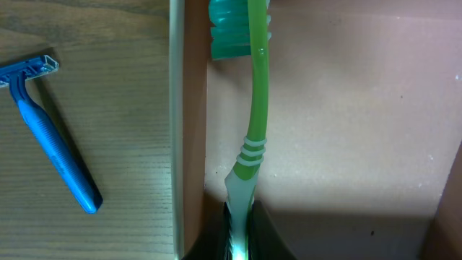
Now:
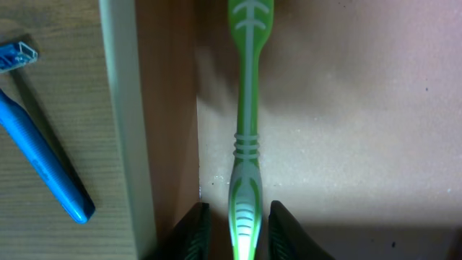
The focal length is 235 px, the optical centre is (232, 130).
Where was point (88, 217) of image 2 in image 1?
[97, 208]
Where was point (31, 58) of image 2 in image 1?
[54, 68]
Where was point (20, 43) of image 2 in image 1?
[45, 56]
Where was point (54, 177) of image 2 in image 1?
[69, 171]
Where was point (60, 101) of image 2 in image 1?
[76, 105]
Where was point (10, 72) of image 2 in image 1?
[34, 80]
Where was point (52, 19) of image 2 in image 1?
[73, 36]
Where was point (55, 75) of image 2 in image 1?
[72, 82]
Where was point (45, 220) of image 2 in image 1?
[57, 211]
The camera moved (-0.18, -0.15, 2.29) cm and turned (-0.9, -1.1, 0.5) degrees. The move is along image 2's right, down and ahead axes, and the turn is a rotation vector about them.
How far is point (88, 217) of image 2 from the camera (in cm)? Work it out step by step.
Match in image 1: (97, 208)
Lens distortion: small
With the camera's turn undone = (97, 208) rotated by (0.9, 1.1, -0.5) degrees = (104, 204)
Disparity in x = 104 - 88 = 16 px
Pixels from centre = 104 - 232 = -128 px
Depth = (focal length * move right - pixels from centre * move ahead) / disparity = (235 * (-0.18) - (-128) * 2.29) / 16 = (-42.3 - (-293.12)) / 16 = 250.82 / 16 = 15.7 cm
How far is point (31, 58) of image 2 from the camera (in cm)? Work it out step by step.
Match in image 1: (54, 68)
Lens distortion: small
With the camera's turn undone = (54, 68) rotated by (0.9, 1.1, -0.5) degrees = (60, 66)
Disparity in x = 60 - 31 = 29 px
Pixels from centre = 60 - 232 = -172 px
Depth = (focal length * move right - pixels from centre * move ahead) / disparity = (235 * (-0.18) - (-172) * 2.29) / 29 = (-42.3 - (-393.88)) / 29 = 351.58 / 29 = 12.1 cm
